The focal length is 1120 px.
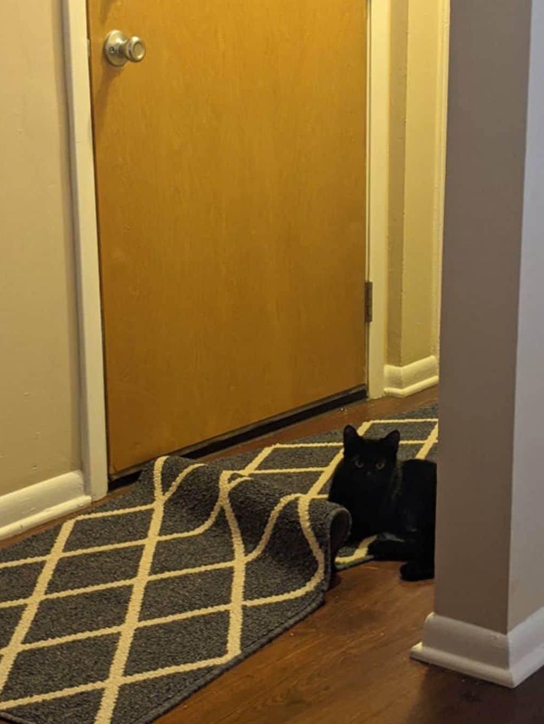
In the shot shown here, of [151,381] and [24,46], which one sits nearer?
[24,46]

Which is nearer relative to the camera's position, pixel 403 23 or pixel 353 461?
pixel 353 461

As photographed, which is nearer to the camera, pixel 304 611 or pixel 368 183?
pixel 304 611

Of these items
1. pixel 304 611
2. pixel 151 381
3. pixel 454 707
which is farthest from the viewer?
pixel 151 381

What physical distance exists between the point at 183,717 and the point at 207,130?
5.07ft

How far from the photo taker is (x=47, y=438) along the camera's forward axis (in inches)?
99.0

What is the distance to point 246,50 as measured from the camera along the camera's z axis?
285cm

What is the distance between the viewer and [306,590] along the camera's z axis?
2089mm

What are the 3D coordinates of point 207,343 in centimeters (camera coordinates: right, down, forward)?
(-16, -5, 287)

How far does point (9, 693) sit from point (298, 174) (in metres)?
1.73

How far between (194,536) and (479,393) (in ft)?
2.81

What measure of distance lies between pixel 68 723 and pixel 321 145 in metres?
1.91

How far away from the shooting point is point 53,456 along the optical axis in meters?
2.54

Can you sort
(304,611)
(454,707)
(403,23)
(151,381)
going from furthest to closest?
(403,23), (151,381), (304,611), (454,707)

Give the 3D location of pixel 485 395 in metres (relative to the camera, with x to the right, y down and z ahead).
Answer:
(0.32, 0.05, 1.70)

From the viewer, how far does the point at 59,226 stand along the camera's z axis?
2.46 meters

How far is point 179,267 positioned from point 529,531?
4.17 feet

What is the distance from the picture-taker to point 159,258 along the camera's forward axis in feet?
8.86

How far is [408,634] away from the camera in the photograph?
195 centimetres

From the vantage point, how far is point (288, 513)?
2.22 metres

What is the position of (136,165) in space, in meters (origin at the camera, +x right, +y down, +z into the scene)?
(-0.31, -0.46, 2.60)

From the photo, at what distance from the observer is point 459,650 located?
1.81 metres

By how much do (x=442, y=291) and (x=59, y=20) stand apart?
1.14m
